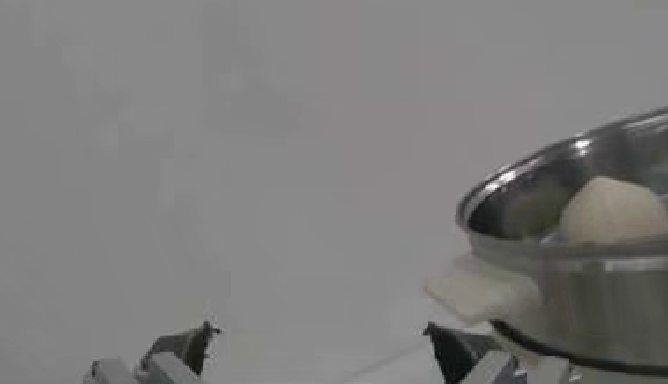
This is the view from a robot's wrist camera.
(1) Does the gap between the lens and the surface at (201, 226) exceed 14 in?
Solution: Yes.
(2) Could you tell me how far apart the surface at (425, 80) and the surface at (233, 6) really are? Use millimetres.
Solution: 235 mm.
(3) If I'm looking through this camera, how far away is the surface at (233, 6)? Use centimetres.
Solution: 62.4 cm.
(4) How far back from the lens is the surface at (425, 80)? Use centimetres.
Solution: 68.9 cm.
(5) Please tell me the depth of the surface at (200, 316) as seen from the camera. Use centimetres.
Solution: 66.2 cm.
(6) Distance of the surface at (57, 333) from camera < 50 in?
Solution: Yes.
